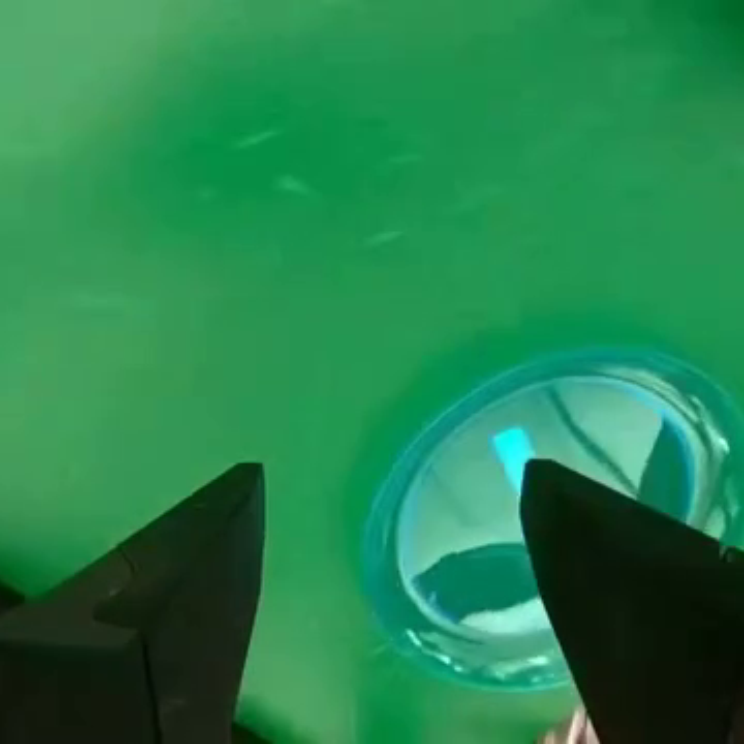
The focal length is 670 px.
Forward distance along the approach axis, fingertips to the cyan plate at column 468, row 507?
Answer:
14.1 cm.
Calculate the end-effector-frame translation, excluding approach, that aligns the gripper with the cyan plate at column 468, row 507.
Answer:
4.6 cm to the right / 8.7 cm down.
